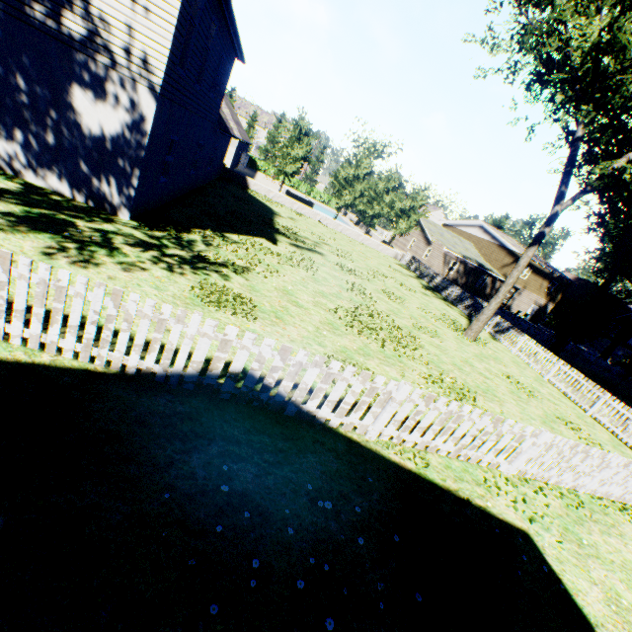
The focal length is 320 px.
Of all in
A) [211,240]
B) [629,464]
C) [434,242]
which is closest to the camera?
[629,464]

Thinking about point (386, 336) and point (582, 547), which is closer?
point (582, 547)

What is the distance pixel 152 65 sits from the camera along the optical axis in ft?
26.0

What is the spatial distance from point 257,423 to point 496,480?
5.04 meters

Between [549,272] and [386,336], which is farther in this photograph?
[549,272]

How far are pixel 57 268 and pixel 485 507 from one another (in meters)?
8.91

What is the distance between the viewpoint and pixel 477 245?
47656 mm

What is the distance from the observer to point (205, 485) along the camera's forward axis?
365 cm

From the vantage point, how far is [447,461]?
6.25 meters

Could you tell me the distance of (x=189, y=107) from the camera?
11.1m

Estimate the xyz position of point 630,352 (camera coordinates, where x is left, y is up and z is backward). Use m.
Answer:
(-61.24, -7.02, -61.53)

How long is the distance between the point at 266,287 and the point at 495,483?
24.7ft

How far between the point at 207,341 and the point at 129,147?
292 inches

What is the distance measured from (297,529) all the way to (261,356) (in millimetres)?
2193

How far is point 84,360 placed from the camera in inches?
168

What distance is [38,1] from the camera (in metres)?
7.14

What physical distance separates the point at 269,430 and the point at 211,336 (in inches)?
66.8

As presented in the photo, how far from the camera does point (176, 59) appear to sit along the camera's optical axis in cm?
844

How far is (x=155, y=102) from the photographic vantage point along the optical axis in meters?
8.25

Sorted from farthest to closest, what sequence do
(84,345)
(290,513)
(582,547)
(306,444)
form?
(582,547)
(306,444)
(84,345)
(290,513)

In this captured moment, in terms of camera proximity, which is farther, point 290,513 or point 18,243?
point 18,243

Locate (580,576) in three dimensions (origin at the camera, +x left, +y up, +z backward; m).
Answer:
(-4.32, -4.26, -5.17)

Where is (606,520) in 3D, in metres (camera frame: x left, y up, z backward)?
(-6.51, -4.58, -7.07)
